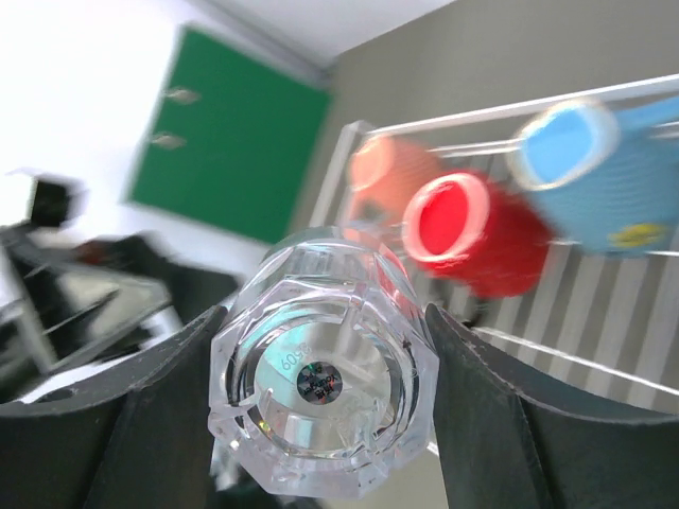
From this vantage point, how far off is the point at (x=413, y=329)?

Judging by eye, the point at (x=413, y=329) is 11.3 centimetres from the camera.

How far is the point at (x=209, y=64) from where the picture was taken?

From the lens, the point at (x=209, y=64) is about 69.4 centimetres away.

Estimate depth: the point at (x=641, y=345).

The camera is separated from the point at (x=641, y=345) by 30.1 centimetres.

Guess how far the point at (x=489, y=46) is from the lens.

The point at (x=489, y=46) appears at a camera distance of 50.9 centimetres.

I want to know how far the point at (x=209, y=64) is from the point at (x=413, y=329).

The straight-line distance between the point at (x=209, y=64) and the point at (x=413, y=329) is 71.6 centimetres.

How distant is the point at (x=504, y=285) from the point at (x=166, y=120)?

A straight line from the point at (x=166, y=120) to the point at (x=504, y=285) would be 59.9 centimetres long.

